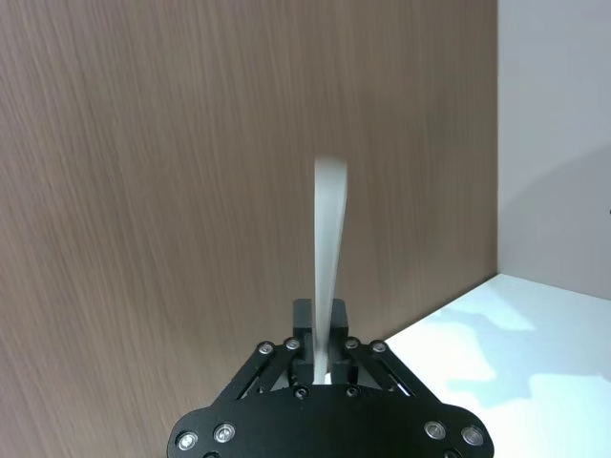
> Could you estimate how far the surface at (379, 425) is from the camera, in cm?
Approx. 12.3 cm.
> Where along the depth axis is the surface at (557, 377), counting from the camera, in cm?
Approx. 42.6 cm.
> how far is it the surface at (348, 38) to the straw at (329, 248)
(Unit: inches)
Approx. 14.0 in.
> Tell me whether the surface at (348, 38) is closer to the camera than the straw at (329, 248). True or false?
False.
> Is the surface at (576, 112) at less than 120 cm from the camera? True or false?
True.
